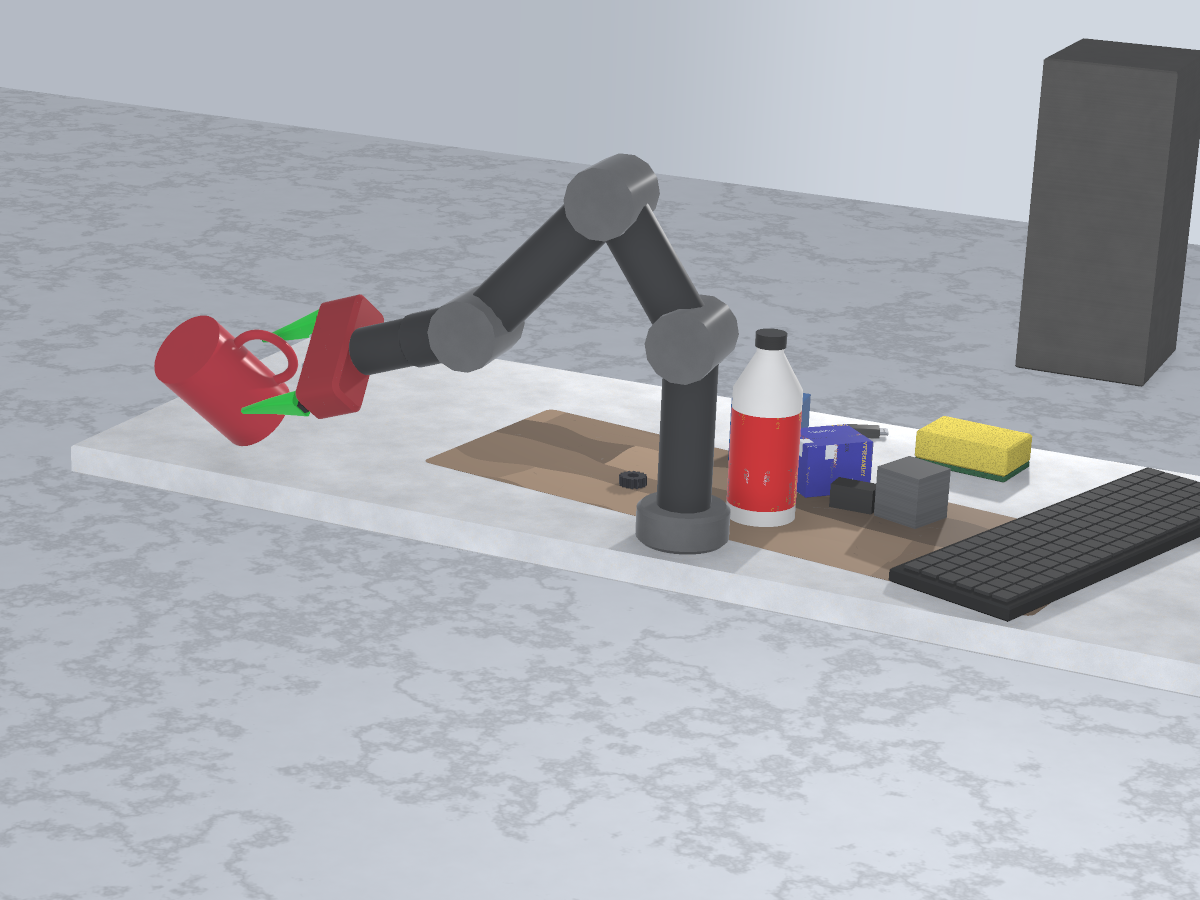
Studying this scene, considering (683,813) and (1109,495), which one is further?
(683,813)

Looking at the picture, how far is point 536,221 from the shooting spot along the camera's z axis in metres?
6.775

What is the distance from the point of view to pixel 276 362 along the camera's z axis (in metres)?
2.852

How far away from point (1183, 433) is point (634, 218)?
3171mm

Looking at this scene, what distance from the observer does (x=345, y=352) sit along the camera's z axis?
7.780 ft

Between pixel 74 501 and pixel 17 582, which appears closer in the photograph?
pixel 17 582

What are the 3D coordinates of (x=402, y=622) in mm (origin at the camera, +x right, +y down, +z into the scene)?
(-319, 279, 4068)

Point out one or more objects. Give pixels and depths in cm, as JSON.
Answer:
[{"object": "mug", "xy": [223, 376], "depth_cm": 243.1}, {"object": "bottle", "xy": [765, 436], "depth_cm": 236.6}]

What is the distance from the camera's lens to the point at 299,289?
19.726 feet

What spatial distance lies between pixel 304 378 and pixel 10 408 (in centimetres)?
282.5

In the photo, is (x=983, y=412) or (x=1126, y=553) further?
(x=983, y=412)

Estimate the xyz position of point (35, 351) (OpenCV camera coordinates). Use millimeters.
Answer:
(-1219, -213, 5439)

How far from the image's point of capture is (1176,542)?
93.63 inches

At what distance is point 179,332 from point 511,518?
0.381 meters

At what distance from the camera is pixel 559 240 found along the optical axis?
226.9cm

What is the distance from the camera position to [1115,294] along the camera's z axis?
546.5 cm

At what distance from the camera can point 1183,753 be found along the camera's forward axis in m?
3.703

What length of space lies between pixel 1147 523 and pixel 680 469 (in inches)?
18.06
